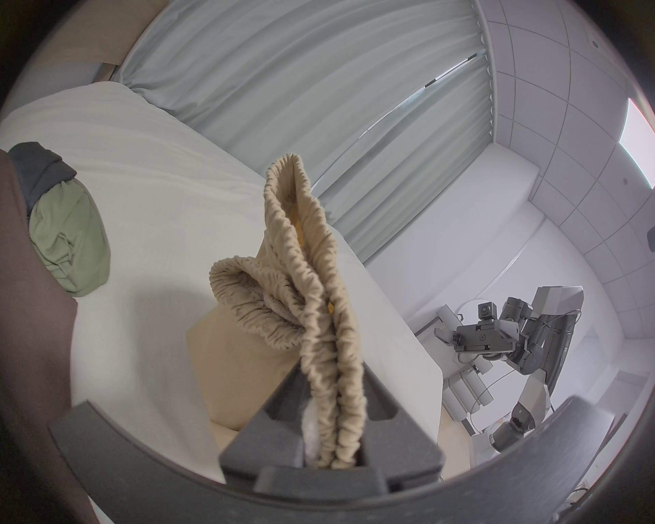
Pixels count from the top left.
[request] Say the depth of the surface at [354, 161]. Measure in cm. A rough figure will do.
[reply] 123 centimeters
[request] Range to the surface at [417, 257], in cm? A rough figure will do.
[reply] 203 centimeters
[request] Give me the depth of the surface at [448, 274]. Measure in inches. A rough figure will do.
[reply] 75 inches
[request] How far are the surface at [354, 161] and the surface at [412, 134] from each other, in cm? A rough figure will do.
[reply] 57 centimeters
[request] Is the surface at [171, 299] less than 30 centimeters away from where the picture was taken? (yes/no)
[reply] yes
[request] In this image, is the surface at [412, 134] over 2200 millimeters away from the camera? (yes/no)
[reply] no
